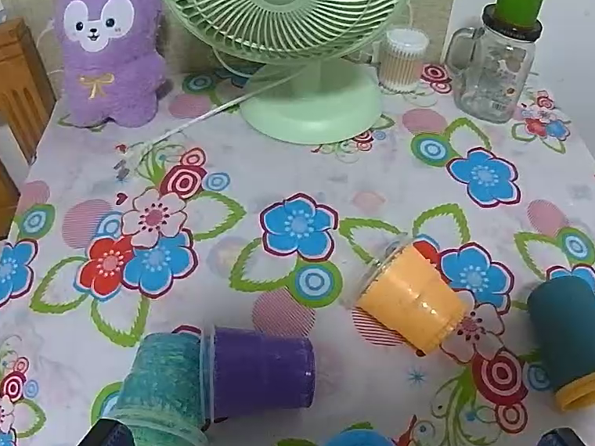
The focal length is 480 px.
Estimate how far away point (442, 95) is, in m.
0.593
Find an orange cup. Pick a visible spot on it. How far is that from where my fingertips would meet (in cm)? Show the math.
Where the fingertips would meet: at (329, 409), depth ≈ 13.1 cm
Orange cup: at (409, 298), depth ≈ 36.1 cm
Forward = object depth − fingertip depth = 36.1 − 13.1 = 23.0 cm
Right of the fingertips ≈ 6.0 cm
Down from the fingertips ≈ -2.4 cm
Total distance = √(forward² + right² + down²) = √(23.0² + 6.0² + (-2.4)²) = 23.9 cm
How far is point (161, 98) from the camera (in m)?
0.568
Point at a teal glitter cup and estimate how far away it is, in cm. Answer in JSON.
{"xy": [161, 394], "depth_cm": 30.4}
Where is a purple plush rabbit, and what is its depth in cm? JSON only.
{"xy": [106, 42], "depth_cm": 44.7}
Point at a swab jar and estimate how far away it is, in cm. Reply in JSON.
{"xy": [402, 58], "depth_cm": 54.8}
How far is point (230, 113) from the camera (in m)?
0.555
